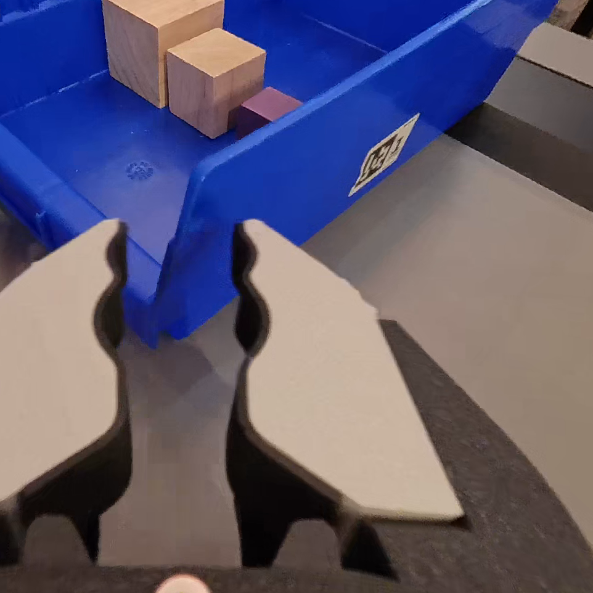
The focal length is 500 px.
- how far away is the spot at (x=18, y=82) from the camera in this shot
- 254 millimeters.
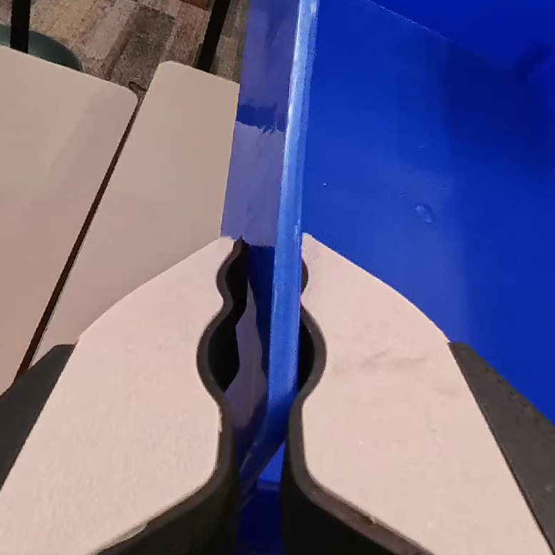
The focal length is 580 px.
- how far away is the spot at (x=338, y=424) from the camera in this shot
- 79 millimeters.
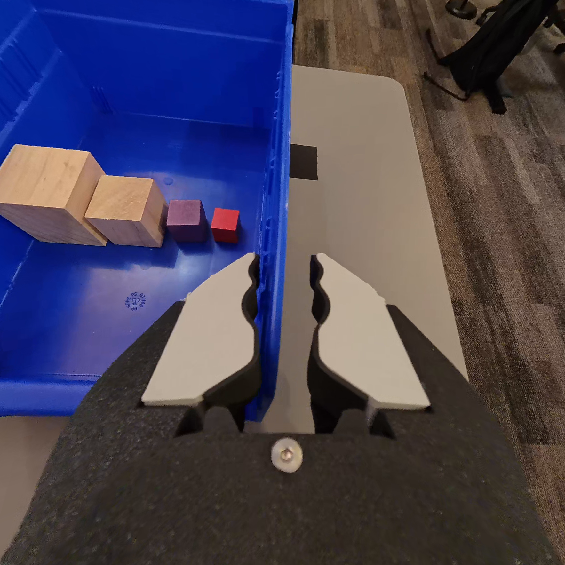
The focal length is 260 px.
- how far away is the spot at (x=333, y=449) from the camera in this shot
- 51 millimeters.
